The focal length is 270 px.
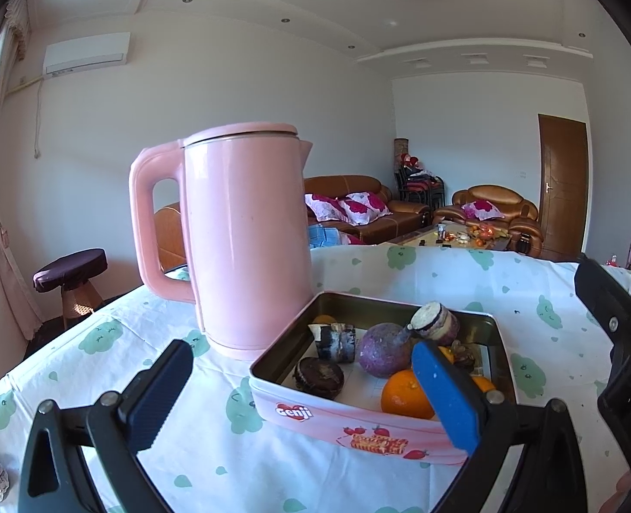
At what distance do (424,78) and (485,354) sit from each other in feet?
16.377

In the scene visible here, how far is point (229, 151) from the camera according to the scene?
200 millimetres

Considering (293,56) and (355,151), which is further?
(355,151)

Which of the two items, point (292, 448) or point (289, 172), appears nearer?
point (292, 448)

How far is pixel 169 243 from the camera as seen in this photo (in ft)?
4.244

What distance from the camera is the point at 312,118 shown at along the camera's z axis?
295.8 centimetres

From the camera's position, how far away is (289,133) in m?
0.230

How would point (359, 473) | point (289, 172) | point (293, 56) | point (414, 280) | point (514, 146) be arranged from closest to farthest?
point (359, 473) < point (289, 172) < point (414, 280) < point (293, 56) < point (514, 146)

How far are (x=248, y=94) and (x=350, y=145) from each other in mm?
1658

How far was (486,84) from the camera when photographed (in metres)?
2.889

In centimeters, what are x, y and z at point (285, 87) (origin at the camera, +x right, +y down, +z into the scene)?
(-32.2, -195.0, 259.8)

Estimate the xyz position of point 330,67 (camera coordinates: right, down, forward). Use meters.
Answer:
(0.240, -2.627, 2.987)

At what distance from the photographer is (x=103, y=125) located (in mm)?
1426

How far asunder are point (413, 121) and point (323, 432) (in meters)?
4.919

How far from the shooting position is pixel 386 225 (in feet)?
8.700

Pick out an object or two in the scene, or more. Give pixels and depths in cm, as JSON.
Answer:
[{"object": "pink kettle", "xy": [240, 238], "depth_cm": 22.6}, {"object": "fruit tin", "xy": [353, 420], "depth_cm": 14.3}]

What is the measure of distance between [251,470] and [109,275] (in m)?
2.277

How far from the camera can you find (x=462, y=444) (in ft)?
0.178
